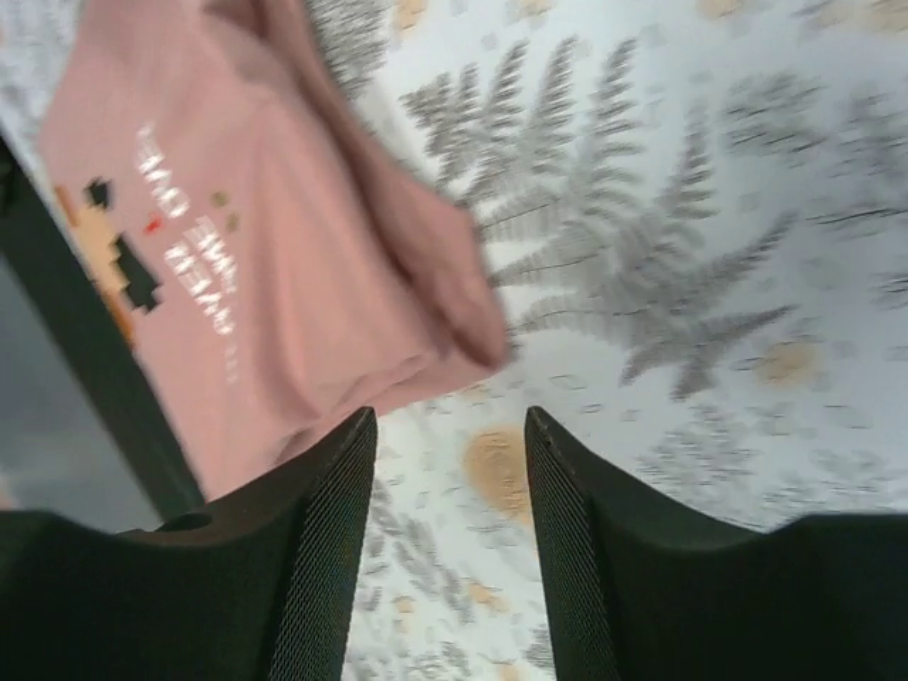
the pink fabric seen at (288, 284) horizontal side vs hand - Left
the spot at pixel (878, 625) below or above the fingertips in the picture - Below
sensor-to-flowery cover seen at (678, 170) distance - 17 cm
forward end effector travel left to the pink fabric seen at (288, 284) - 10 cm
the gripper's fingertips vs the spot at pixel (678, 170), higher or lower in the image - Lower
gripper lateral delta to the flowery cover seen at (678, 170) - 7 cm right
